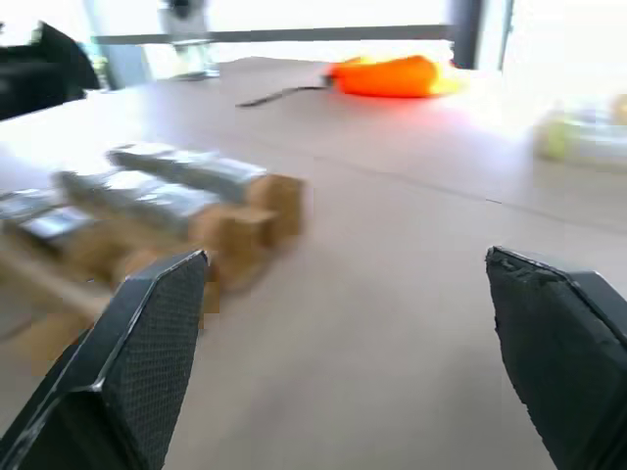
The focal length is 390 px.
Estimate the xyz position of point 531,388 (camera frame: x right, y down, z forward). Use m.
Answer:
(0.045, 0.032, 0.079)

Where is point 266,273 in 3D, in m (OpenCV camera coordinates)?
(-0.026, 0.024, 0.233)

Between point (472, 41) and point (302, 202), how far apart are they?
726mm

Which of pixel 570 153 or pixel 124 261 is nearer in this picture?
pixel 124 261

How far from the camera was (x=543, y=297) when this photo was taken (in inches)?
2.93

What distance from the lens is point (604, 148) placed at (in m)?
0.30

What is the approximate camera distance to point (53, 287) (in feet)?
0.63

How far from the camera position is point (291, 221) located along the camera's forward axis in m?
0.25

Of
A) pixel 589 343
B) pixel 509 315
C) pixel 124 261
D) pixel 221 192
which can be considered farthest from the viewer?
pixel 221 192

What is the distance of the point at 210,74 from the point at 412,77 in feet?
1.46

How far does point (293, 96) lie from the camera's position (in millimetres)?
571

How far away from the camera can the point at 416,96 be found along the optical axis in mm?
507

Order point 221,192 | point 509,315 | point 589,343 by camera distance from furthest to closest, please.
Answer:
point 221,192 → point 509,315 → point 589,343

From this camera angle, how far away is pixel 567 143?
31.2cm

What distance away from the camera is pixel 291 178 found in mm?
250

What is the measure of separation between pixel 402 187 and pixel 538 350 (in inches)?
9.22

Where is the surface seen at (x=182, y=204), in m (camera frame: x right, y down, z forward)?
(-0.074, -0.017, 0.225)

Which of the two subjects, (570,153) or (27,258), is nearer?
(27,258)

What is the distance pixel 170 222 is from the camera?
0.23 m

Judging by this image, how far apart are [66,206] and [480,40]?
840 millimetres

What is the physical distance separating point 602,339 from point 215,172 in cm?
23.5

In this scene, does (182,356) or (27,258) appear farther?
(27,258)

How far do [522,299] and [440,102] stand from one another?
463mm
